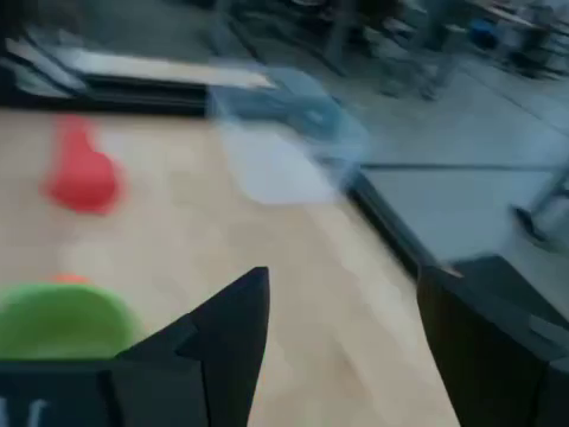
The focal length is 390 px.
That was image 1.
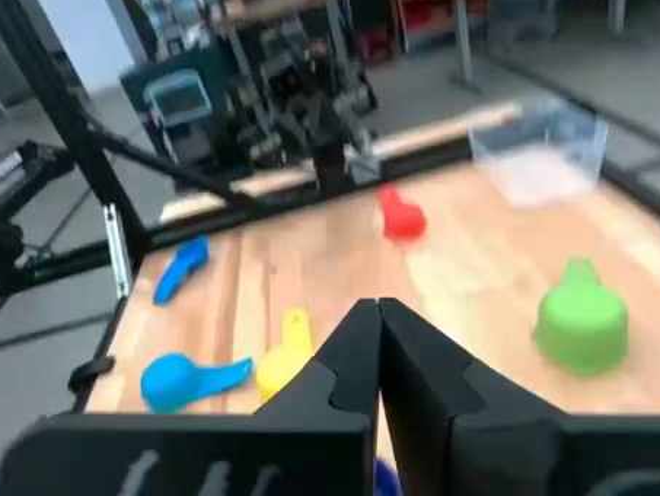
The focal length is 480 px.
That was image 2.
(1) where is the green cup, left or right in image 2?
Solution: right
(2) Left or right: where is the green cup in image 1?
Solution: left
